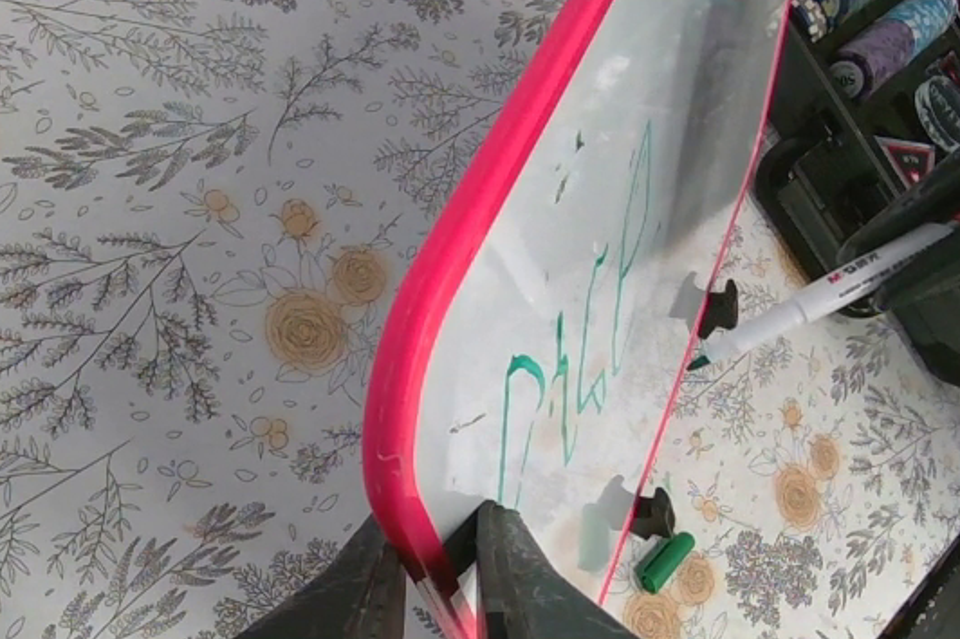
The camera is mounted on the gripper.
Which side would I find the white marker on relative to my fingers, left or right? right
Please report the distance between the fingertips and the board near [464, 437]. 2.8 cm
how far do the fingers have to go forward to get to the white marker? 9.2 cm
